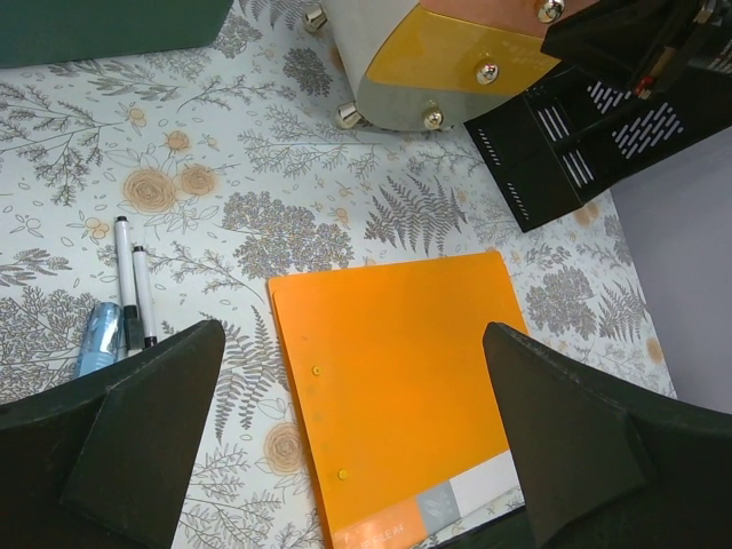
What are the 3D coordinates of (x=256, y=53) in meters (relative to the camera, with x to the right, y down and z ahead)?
(-0.104, -0.233, 0.461)

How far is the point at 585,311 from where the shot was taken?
0.623 m

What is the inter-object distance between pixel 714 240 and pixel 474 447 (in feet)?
1.746

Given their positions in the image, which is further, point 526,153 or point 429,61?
point 526,153

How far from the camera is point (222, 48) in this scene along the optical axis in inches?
17.37

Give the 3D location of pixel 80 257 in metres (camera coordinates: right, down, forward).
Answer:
(-0.203, -0.015, 0.326)

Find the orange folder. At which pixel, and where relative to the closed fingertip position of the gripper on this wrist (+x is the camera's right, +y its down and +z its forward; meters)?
(400,366), offset (0.043, 0.066, 0.281)

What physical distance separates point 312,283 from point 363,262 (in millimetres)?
65

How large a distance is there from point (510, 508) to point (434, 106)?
42.6 cm

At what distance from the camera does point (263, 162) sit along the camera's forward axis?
0.427m

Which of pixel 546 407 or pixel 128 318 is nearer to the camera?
pixel 546 407

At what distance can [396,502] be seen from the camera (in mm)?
381

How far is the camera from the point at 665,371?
2.255ft

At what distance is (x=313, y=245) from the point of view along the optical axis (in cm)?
43.0

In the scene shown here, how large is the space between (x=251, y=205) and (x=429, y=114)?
8.38 inches

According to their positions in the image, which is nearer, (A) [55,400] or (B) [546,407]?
(A) [55,400]

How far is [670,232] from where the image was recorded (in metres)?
0.718

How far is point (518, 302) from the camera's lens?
556 mm
